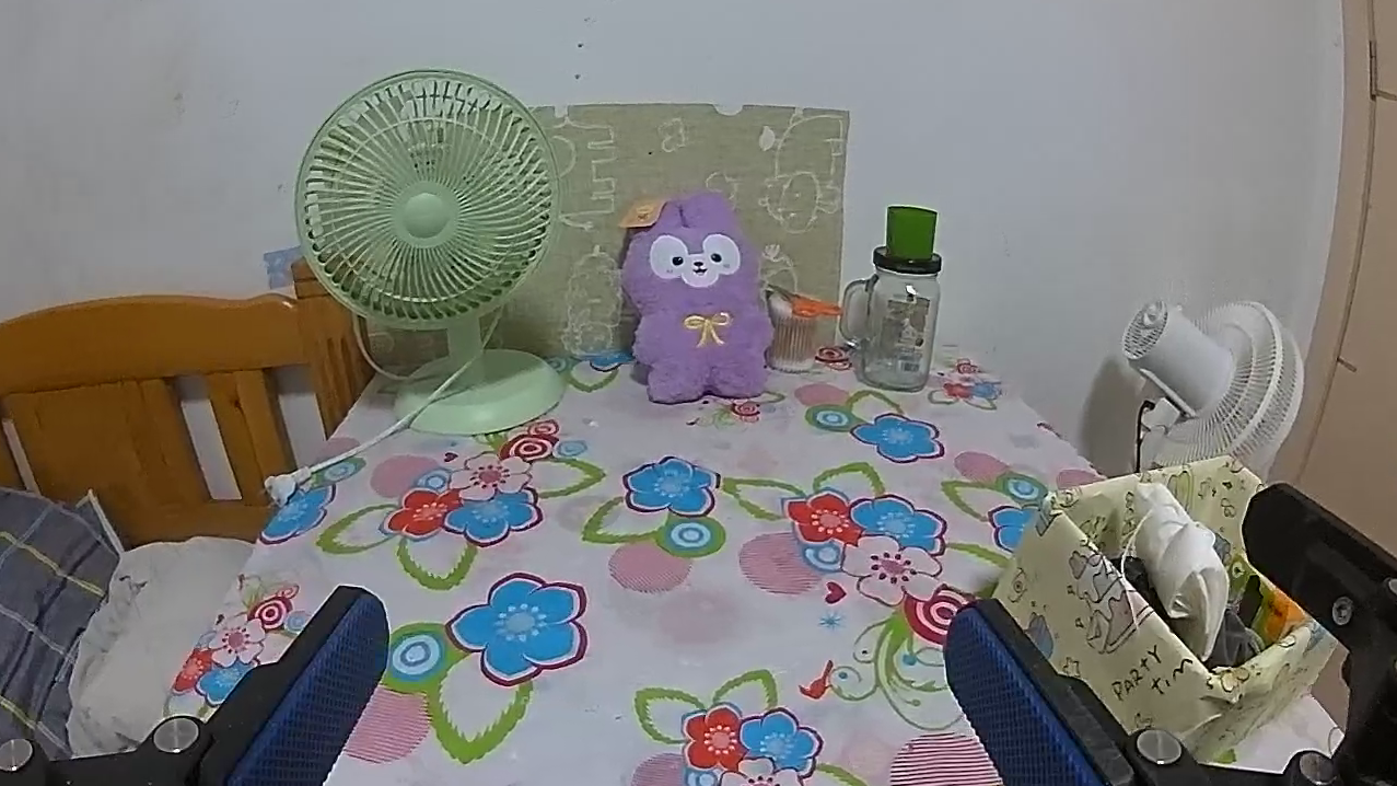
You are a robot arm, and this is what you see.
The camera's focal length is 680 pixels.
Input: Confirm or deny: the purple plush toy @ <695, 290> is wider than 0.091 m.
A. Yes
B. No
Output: A
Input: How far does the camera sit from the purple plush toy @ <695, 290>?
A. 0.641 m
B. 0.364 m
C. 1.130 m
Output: A
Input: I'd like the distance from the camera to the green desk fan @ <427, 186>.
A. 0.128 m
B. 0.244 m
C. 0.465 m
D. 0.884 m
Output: C
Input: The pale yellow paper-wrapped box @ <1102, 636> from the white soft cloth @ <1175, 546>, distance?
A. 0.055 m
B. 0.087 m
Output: A
